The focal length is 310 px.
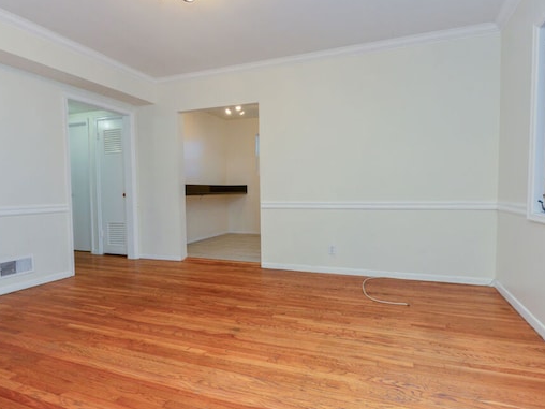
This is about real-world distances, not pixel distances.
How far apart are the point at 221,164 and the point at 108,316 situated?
192 inches

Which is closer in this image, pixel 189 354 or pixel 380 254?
pixel 189 354

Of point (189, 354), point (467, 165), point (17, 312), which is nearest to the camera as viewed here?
point (189, 354)

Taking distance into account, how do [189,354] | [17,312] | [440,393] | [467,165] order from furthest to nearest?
[467,165]
[17,312]
[189,354]
[440,393]

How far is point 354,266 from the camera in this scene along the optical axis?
142 inches

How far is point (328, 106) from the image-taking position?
3636mm

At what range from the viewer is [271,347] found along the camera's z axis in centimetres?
196

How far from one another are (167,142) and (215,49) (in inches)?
61.1

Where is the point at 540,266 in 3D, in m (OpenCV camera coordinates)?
(1.84, 0.43, 2.10)

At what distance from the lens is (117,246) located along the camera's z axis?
4.95 m

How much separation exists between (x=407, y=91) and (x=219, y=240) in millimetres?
4298

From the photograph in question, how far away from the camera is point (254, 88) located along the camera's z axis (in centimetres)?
397

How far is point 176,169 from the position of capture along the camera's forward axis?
4.48m

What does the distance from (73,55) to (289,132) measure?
2.50m

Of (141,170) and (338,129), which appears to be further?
(141,170)

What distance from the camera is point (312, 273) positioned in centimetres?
374

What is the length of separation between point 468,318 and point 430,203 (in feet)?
4.27

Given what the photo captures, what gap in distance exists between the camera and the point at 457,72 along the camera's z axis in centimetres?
315

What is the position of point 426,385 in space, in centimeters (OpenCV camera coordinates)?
(78, 92, 155)

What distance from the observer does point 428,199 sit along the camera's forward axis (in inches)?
130

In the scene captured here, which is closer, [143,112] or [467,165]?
[467,165]

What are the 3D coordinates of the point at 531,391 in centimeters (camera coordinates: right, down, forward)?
(126, 91, 148)

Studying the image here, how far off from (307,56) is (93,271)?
376 cm
